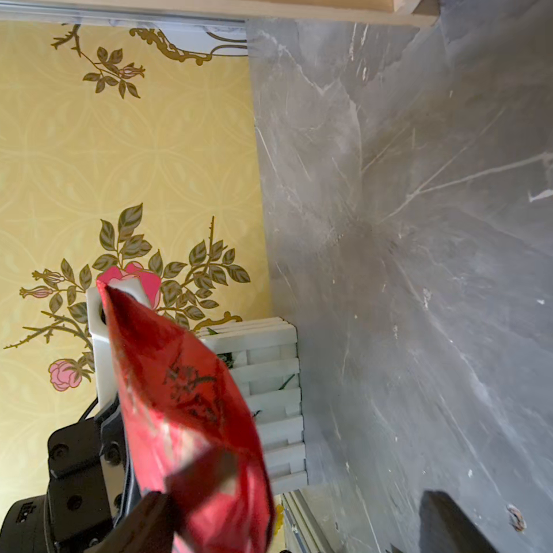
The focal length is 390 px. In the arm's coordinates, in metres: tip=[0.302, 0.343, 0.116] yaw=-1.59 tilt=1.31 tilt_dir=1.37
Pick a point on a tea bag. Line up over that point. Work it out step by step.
Tea bag: pixel (191, 422)
Where the gripper would land: (291, 511)
Error right in the picture: about -0.006 m
Error up in the picture: about 0.023 m
Picture right, in the arm's axes = (cos(yaw), sin(yaw)) = (cos(-1.59), sin(-1.59)) = (-0.019, -1.000)
Picture up, in the arm's axes = (-sin(yaw), cos(yaw)) = (1.000, -0.019)
Move = error right * picture right + error up * picture up = -0.006 * (-0.019, -1.000) + 0.023 * (1.000, -0.019) = (0.023, 0.006) m
Target = tip + move = (0.302, 0.343) + (0.023, 0.006) = (0.325, 0.349) m
Length of the move = sqrt(0.023^2 + 0.006^2) = 0.024 m
Lined up before the move (within 0.02 m)? 0.024 >= 0.02, so no
